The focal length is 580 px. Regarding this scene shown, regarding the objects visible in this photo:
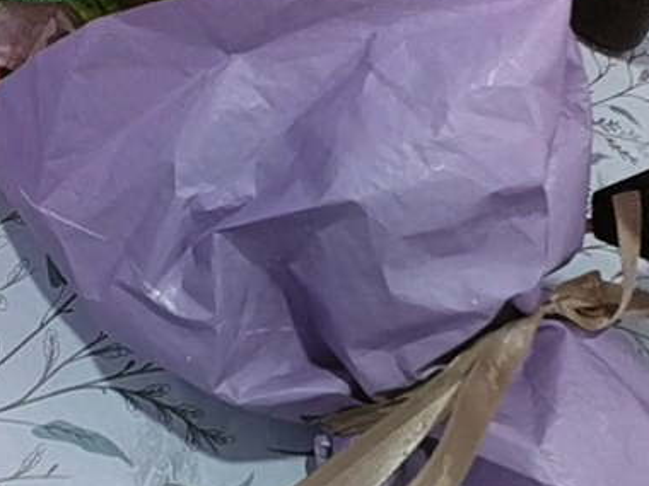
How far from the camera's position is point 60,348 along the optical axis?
18.6 centimetres

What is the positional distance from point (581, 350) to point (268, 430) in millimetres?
105

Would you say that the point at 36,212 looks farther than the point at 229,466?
No

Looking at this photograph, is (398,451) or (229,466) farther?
(229,466)

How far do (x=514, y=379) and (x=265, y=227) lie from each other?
79 mm

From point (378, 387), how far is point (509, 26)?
99 mm

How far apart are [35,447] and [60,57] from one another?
12.1cm

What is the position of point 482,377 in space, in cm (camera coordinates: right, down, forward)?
(4.0, 3.3, 13.9)

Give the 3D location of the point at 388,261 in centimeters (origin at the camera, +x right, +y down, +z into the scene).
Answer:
(1.5, 0.4, 13.2)

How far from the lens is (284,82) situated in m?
0.140

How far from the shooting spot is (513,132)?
13.1 centimetres

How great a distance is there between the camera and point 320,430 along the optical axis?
7.63 inches

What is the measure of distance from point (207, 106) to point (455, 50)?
0.203ft

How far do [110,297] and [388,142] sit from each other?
0.271 feet

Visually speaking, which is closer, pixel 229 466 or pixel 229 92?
pixel 229 92

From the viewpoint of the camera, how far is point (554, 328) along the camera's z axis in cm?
15.8

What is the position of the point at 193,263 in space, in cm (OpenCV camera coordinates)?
(-3.3, 0.5, 14.3)

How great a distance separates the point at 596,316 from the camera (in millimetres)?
165

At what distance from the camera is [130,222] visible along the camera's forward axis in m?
0.144

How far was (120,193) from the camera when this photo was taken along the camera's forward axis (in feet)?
0.474

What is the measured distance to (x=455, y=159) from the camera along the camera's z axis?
0.128 meters
